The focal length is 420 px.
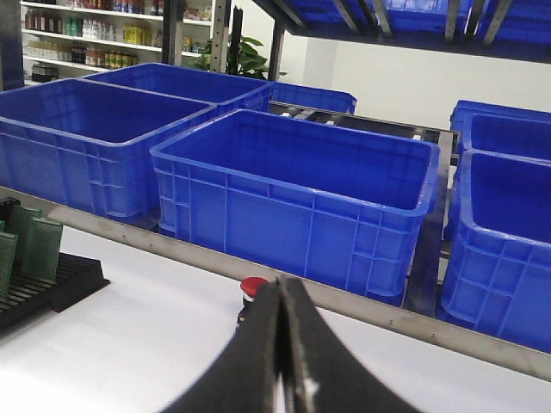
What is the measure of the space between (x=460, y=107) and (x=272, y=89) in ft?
3.125

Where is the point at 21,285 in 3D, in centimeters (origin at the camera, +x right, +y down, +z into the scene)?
(-31.8, 11.2, 54.0)

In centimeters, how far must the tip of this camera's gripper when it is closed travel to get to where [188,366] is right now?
41.5

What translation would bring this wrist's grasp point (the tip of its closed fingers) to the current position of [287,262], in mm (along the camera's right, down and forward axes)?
(19, 70, 537)

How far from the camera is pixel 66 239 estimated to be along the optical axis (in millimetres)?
744

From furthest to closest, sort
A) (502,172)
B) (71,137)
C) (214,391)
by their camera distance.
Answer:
(502,172), (71,137), (214,391)

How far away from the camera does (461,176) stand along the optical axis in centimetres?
66.9

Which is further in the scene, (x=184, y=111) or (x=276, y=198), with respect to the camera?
(x=184, y=111)

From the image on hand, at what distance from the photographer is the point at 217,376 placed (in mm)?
72

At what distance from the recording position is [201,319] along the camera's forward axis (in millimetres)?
574

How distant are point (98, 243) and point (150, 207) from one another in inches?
4.36

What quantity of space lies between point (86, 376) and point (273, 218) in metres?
0.308

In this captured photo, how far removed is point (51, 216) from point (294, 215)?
1.596 ft

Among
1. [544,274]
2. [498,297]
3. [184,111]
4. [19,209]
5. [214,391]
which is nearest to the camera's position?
[214,391]

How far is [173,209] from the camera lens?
69.7 cm

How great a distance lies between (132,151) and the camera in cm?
71.1

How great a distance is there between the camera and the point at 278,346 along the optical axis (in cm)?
8.8

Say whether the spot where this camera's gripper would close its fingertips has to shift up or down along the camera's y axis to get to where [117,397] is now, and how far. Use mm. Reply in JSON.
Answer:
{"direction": "down", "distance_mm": 172}

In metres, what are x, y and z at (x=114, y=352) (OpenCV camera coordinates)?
(-0.183, 0.181, 0.496)

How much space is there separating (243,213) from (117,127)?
589 millimetres

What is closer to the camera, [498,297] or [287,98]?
[498,297]

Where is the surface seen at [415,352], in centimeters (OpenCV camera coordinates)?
(18.7, 20.5, 56.2)

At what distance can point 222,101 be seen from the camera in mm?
1286

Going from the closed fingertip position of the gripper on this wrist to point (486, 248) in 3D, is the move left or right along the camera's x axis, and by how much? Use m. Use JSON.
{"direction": "right", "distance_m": 0.259}

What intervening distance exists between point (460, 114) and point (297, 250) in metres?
1.380

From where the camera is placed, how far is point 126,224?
0.749 meters
